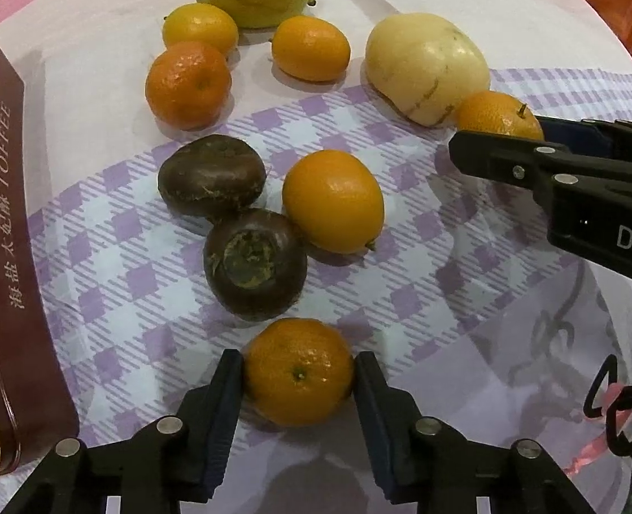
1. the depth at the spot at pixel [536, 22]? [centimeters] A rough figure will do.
Maybe 24 cm.
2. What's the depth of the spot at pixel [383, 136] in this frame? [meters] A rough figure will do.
Approximately 0.17 m.
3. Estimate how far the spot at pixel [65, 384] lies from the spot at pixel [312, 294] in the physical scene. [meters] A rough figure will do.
Looks like 0.12 m.
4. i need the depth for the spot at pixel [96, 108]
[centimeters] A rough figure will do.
15 cm from the camera.
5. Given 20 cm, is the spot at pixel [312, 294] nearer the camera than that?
yep
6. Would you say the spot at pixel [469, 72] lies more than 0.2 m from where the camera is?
nope
